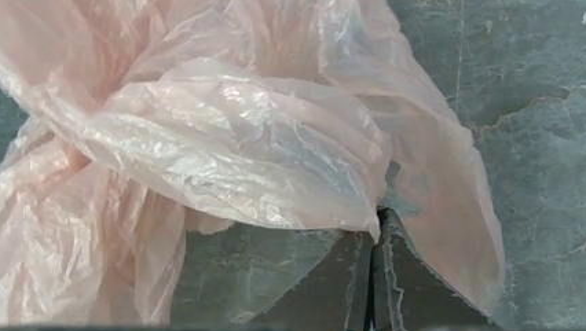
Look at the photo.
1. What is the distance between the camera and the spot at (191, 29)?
~15.5 centimeters
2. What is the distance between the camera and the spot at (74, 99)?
~14.6 centimeters
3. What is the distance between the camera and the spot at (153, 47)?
~15.6 centimeters
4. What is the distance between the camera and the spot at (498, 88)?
~23.4 centimeters
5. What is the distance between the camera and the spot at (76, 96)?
~14.7 centimeters
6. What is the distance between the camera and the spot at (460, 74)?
~24.1 centimeters
